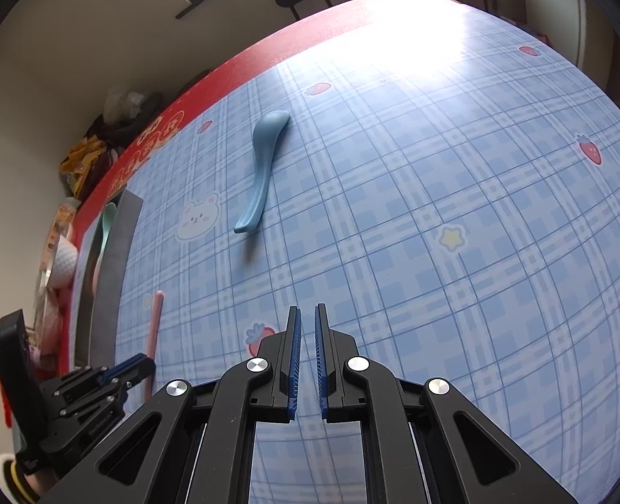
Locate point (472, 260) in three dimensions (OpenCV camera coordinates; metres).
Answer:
(0.091, 0.005, 0.123)

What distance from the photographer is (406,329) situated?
12.7cm

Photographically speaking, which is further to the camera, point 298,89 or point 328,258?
point 298,89

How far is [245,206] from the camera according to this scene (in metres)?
0.213

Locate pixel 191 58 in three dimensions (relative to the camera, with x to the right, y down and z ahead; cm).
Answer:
(-55.2, -91.9, 85.6)

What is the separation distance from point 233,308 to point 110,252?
0.226m

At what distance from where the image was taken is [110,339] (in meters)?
0.239

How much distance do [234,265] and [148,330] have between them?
0.439ft

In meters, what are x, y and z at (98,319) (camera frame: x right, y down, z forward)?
(-0.261, 0.083, 0.228)

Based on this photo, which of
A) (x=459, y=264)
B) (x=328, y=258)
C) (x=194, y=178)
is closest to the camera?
(x=459, y=264)

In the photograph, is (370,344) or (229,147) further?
(229,147)

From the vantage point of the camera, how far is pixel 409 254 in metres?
0.141

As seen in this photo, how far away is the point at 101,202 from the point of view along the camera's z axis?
482mm

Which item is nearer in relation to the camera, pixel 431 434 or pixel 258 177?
pixel 431 434

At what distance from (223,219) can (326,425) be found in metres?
0.184

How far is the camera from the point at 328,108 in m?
0.216

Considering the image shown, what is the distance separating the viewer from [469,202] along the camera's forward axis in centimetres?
13.3

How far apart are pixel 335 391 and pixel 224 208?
7.71 inches

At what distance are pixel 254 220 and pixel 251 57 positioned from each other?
15.54 inches

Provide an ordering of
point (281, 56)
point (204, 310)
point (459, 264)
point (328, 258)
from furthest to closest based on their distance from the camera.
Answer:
point (281, 56) → point (204, 310) → point (328, 258) → point (459, 264)

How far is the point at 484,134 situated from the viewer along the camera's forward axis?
141mm

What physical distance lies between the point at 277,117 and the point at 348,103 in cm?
6.9

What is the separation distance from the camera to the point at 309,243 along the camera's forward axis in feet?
0.567
